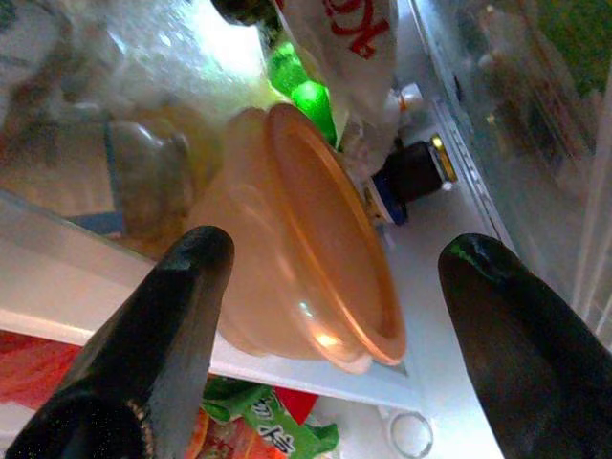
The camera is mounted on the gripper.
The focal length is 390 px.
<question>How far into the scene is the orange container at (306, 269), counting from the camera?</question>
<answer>14.2cm, roughly.</answer>
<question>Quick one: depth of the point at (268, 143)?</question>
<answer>Maybe 15.0cm.</answer>
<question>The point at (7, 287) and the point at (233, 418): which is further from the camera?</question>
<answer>The point at (233, 418) lies farther out.</answer>
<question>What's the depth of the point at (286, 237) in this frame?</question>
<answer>14.0cm.</answer>
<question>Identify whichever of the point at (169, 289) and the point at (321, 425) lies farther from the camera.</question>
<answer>My answer is the point at (321, 425).</answer>
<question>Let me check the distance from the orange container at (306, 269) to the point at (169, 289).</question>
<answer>Roughly 7.6cm.</answer>
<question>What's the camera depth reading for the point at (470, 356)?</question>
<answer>Close to 8.8cm.</answer>
